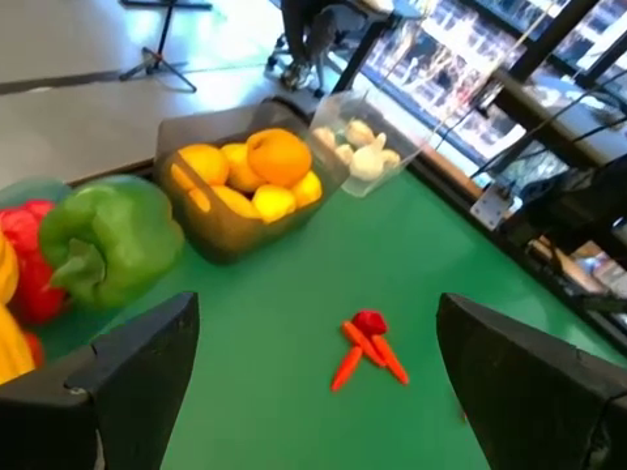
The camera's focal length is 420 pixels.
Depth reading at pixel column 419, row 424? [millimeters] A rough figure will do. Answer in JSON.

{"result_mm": 405}

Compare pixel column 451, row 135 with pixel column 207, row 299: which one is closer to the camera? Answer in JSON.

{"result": "pixel column 207, row 299"}

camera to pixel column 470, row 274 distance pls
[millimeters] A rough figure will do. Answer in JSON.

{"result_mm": 623}

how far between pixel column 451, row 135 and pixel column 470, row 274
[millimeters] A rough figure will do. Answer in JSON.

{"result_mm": 2851}

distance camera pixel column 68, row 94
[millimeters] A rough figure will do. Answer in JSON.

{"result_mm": 1648}

